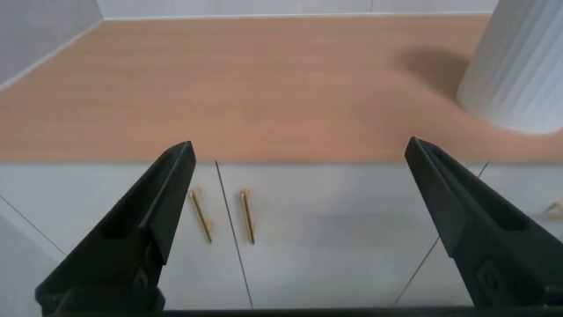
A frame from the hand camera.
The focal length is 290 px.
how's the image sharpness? A bit soft and blurry
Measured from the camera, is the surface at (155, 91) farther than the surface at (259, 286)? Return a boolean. False
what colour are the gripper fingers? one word Black
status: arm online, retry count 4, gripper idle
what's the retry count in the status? The retry count is 4.
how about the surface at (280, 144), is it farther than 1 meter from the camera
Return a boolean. False
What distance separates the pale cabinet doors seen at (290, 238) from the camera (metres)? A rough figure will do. 0.56
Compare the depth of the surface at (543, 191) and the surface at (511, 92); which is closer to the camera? surface at (511, 92)
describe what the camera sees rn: Two black gripper fingers are in front of a wood-look countertop with pale cabinet doors below it and a white rounded object at the upper right.
